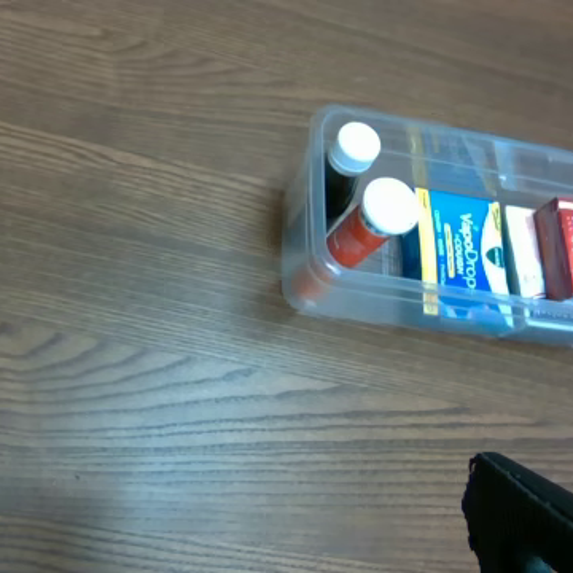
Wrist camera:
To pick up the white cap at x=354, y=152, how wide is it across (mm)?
28 millimeters
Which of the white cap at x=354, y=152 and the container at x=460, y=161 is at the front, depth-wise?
The white cap
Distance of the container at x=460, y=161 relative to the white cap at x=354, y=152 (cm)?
12.7 centimeters
